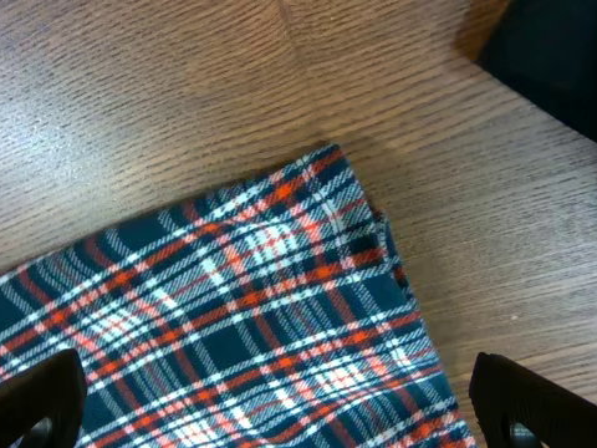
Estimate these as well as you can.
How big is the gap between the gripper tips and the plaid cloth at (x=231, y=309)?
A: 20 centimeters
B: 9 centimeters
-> B
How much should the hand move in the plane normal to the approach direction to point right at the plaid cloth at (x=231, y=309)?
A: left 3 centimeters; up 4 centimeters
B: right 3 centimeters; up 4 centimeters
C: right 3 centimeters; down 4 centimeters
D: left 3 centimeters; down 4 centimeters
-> D
